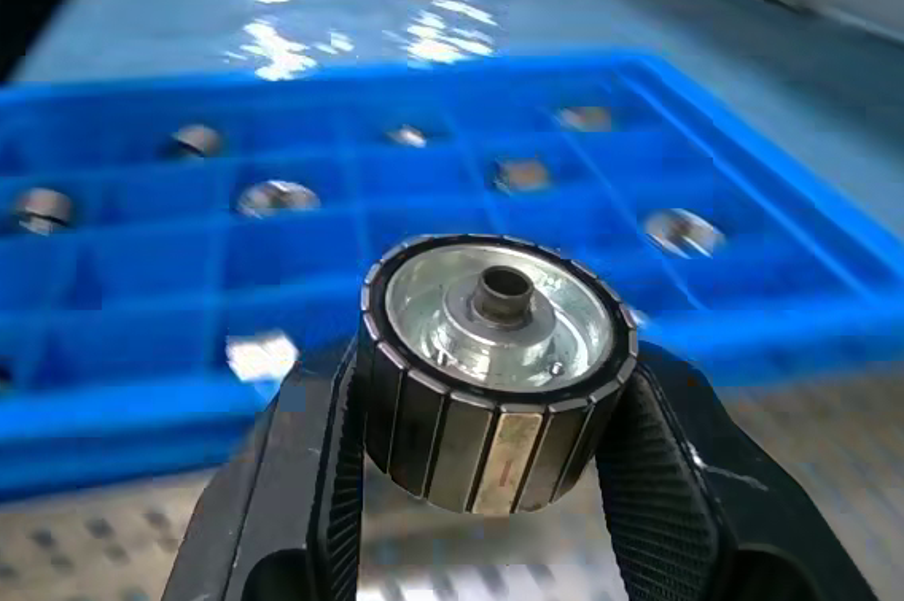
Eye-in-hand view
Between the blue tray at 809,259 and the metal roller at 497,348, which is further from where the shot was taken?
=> the blue tray
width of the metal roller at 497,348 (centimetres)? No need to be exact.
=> approximately 3 cm
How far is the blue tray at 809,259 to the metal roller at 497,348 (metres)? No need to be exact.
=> approximately 0.20 m
